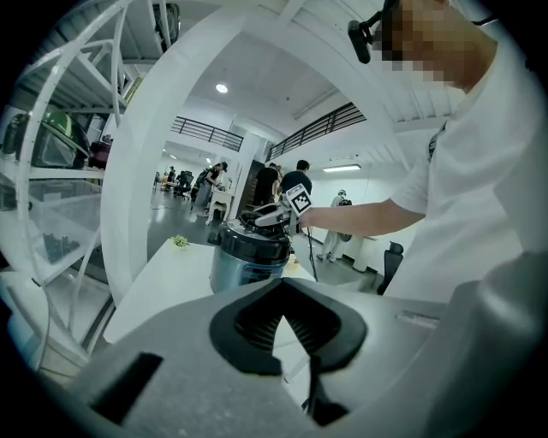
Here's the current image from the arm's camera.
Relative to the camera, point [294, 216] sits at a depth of 40.2cm.
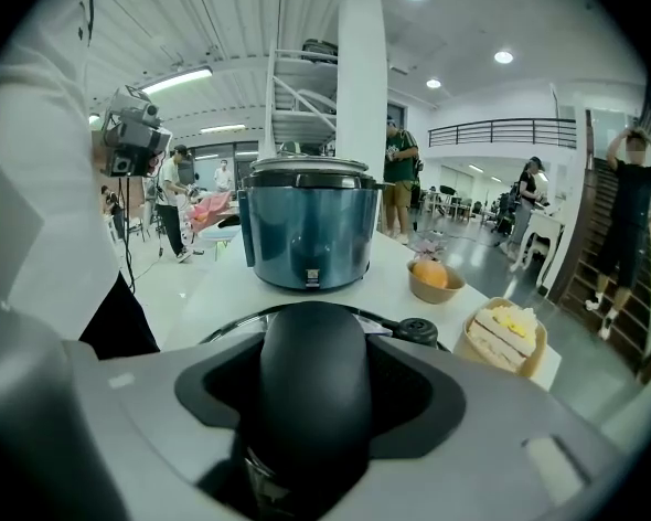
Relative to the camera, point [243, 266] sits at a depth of 38.8cm.
